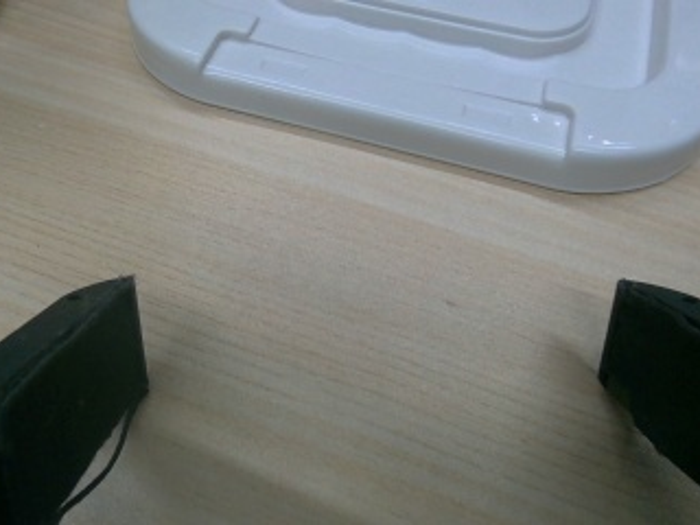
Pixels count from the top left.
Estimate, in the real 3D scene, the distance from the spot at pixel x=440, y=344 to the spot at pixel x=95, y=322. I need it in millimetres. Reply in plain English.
The distance of the spot at pixel x=440, y=344 from the spot at pixel x=95, y=322 is about 66 mm.
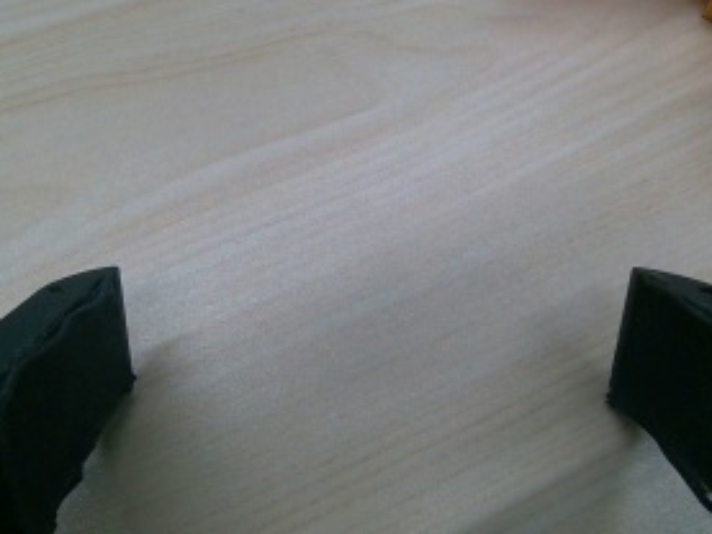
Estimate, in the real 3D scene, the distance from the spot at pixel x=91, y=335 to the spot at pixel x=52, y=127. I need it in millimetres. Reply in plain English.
The distance of the spot at pixel x=91, y=335 from the spot at pixel x=52, y=127 is about 73 mm.
